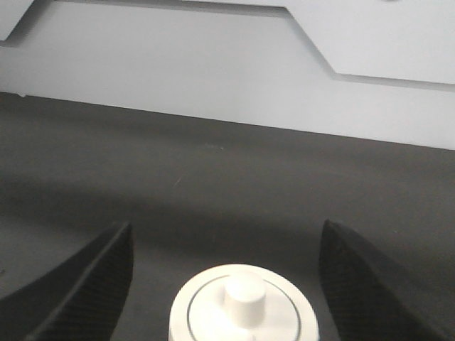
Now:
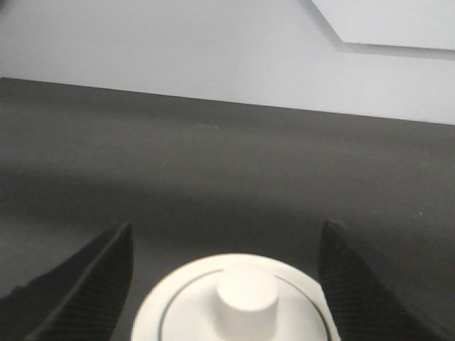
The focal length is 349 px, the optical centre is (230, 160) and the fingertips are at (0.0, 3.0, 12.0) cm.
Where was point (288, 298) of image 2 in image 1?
[274, 296]
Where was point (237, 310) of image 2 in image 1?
[238, 301]
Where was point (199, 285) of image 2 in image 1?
[211, 286]
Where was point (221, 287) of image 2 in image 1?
[227, 286]
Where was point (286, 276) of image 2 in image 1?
[273, 281]
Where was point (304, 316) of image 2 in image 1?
[284, 310]
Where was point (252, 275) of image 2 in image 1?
[249, 279]
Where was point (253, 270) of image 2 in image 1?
[250, 275]
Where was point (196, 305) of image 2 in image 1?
[210, 299]
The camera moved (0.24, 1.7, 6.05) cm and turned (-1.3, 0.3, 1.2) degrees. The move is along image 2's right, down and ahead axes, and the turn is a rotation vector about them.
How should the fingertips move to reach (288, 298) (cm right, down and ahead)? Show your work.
Match in image 1: (274, 296)
Lens distortion: small, but there's too little parallax to triangulate reliably
Depth ~ 13.4 cm
Right of the camera = (x - centre x) * depth / focal length = (288 - 230) * 13.4 / 349 = 2.2 cm
Down from the camera = (y - centre y) * depth / focal length = (298 - 160) * 13.4 / 349 = 5.3 cm
From the fingertips = (right, down, depth) - fingertips = (2.2, 5.3, 13.4) - (0.0, 3.0, 12.0) = (2.2, 2.3, 1.4) cm
Between the fingers? no
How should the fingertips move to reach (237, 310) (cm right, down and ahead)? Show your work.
Match in image 1: (238, 301)
Lens distortion: small
Corrected for the turn = (238, 301) rotated by (1.3, -0.3, -1.2) degrees = (239, 292)
Shift in y = 292 - 310 = -18 px
Pixels from centre = 292 - 160 = 132 px
Depth = (focal length * move down - pixels from centre * move ahead) / shift = (349 * 1.7 - 132 * 6.05) / (-18) = (593.3 - 798.6) / (-18) = -205.3 / (-18) = 11.4 cm
Right of the camera = (x - centre x) * depth / focal length = (237 - 230) * 11.4 / 349 = 0.2 cm
Down from the camera = (y - centre y) * depth / focal length = (310 - 160) * 11.4 / 349 = 4.9 cm
From the fingertips = (right, down, depth) - fingertips = (0.2, 4.9, 11.4) - (0.0, 3.0, 12.0) = (0.2, 1.9, -0.6) cm
Between the fingers? maybe
